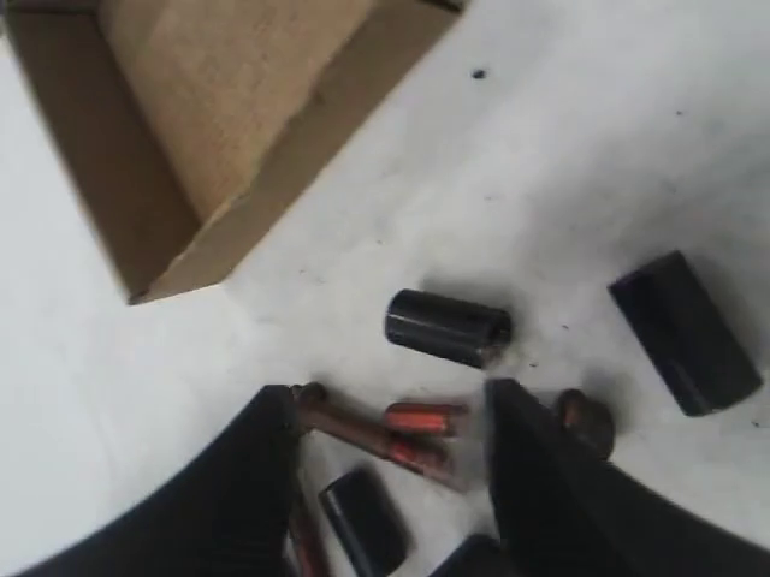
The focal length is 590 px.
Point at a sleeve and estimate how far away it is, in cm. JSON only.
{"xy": [448, 328], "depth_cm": 16.6}
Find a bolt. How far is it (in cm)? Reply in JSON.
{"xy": [383, 434], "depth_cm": 20.0}
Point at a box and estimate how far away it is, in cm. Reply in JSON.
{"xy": [218, 120], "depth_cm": 23.4}
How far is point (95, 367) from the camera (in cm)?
32.5
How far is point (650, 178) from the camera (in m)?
0.144
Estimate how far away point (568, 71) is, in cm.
15.3
